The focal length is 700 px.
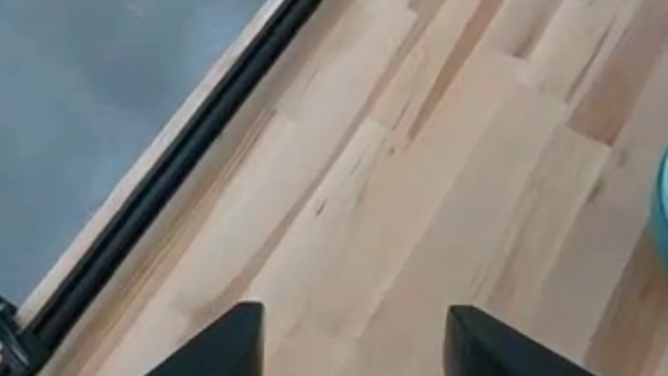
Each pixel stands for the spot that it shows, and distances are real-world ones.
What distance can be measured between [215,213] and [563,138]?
0.905 ft

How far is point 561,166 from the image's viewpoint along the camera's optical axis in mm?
538

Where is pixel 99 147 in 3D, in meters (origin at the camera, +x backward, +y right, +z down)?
(-1.628, -0.555, -0.096)

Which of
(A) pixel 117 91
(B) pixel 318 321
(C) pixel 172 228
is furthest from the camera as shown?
(A) pixel 117 91

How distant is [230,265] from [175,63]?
1.317 m

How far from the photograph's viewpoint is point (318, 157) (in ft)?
1.818

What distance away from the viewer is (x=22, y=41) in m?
1.805

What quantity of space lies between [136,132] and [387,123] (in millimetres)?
1195

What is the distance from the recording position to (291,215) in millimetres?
531

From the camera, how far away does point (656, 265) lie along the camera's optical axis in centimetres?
49.5

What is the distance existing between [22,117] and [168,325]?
1382 millimetres

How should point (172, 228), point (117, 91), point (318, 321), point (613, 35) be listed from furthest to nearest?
point (117, 91) → point (613, 35) → point (172, 228) → point (318, 321)

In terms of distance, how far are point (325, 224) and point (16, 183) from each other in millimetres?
1301

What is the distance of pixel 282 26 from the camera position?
60.5 cm

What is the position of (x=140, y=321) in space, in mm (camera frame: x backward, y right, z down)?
(-497, -141, 97)

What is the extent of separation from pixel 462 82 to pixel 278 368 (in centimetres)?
27.6

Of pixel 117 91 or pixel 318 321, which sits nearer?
pixel 318 321

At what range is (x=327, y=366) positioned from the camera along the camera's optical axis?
1.557ft

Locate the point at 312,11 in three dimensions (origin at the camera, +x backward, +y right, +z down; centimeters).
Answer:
(-62.4, -2.0, -15.6)

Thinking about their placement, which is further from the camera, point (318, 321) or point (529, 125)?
point (529, 125)

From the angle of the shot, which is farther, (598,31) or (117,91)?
(117,91)

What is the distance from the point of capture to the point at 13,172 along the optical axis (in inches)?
63.37

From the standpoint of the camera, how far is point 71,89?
1.719 m
